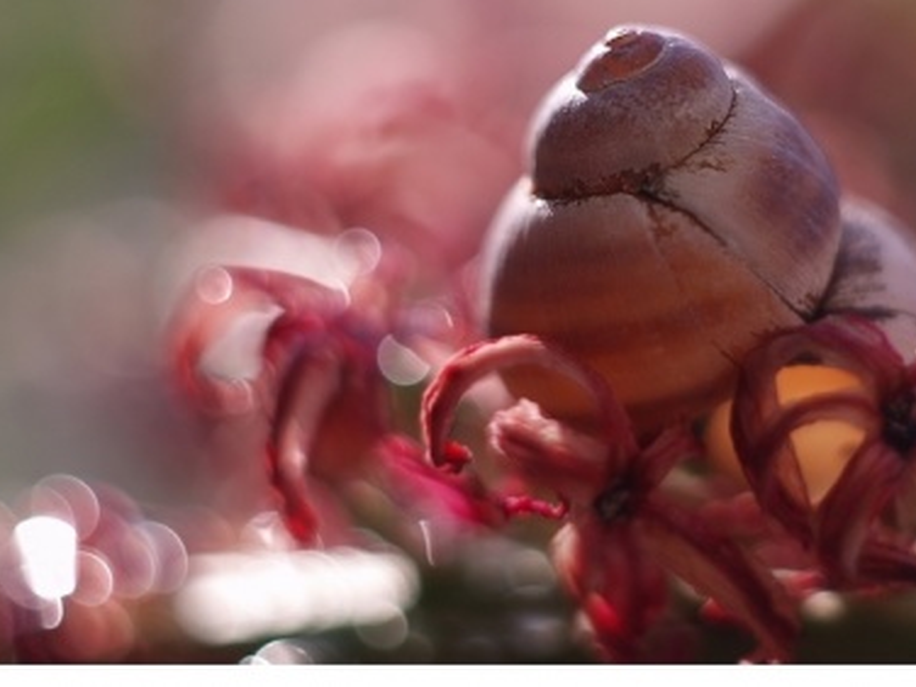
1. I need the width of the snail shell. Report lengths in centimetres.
1.3
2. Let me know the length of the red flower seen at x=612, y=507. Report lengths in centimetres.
1.5
